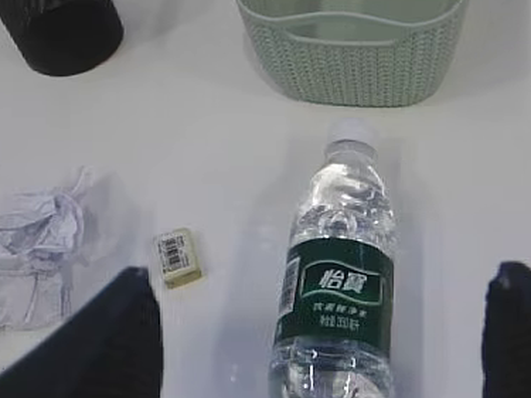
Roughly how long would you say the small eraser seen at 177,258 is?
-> 3.3 cm
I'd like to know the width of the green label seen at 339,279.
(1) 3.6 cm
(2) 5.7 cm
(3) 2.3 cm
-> 2
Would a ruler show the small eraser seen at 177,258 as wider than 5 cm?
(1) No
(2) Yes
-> 1
